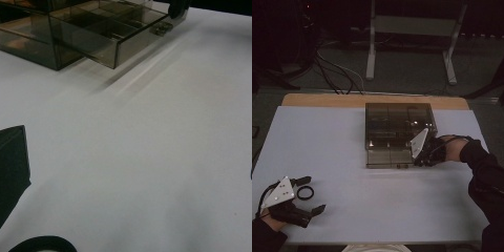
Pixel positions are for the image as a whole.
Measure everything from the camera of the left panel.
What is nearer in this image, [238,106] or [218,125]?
[218,125]

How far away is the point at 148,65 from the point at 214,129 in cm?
14.0

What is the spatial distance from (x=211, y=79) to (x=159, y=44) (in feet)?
0.407

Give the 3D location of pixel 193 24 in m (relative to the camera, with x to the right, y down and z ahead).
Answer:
(0.137, -0.206, 0.464)

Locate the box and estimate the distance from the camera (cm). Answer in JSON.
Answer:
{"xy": [26, 36], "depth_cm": 28.2}

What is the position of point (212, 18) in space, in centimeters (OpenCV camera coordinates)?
(19.0, -23.6, 50.3)

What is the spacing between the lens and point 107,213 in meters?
0.147

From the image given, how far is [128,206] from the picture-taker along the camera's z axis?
152mm

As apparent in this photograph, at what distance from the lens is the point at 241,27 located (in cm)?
46.2

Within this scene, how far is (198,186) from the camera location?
6.61 inches

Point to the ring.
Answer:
(39, 245)

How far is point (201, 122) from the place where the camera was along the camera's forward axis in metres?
0.225

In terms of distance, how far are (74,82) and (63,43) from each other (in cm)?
5.0

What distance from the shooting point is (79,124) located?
0.213 m

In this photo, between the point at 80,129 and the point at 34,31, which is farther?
the point at 34,31

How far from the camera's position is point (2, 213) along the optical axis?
0.072 metres

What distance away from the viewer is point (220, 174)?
17.7cm

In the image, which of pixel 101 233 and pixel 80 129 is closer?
pixel 101 233
